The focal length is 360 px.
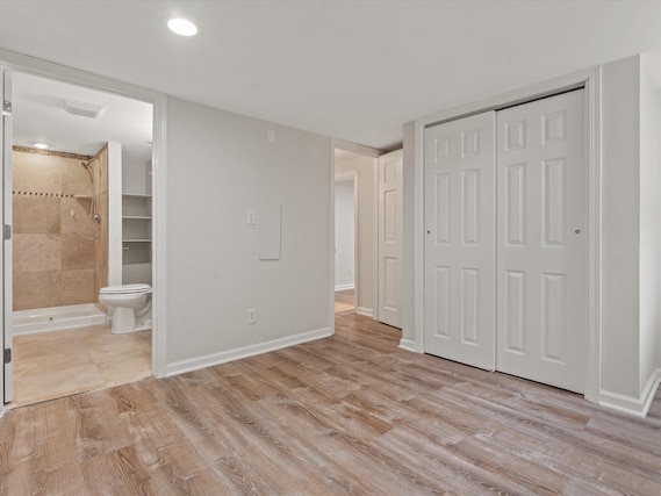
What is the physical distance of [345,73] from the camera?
8.36 feet

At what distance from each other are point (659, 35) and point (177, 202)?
3.39 metres

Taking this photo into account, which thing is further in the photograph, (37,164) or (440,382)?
(37,164)

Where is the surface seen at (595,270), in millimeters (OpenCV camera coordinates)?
(1791, 150, 2432)

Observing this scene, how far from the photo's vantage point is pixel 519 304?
2.85 meters

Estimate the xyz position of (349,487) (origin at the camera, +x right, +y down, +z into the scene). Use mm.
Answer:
(84, 1075, 1628)

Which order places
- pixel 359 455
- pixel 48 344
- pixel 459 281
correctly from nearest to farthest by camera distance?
pixel 359 455 < pixel 459 281 < pixel 48 344

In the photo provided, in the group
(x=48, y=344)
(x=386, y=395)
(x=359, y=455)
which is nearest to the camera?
(x=359, y=455)

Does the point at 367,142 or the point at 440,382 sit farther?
the point at 367,142

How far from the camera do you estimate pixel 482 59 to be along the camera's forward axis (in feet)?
7.69

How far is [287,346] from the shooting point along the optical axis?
12.2 feet

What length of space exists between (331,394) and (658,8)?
289cm

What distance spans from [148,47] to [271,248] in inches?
76.6

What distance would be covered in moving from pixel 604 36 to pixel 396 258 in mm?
2910

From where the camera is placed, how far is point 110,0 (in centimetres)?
177

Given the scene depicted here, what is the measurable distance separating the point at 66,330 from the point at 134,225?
1.67m

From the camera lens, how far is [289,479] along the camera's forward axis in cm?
169

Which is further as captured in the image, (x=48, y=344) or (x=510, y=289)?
(x=48, y=344)

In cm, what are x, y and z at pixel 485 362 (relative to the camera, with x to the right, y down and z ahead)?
(131, 98, 306)

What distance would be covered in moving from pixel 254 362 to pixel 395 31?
2762 mm

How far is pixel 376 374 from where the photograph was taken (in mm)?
2972

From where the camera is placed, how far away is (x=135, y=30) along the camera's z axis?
2.02 m

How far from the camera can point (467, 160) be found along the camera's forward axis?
316 centimetres
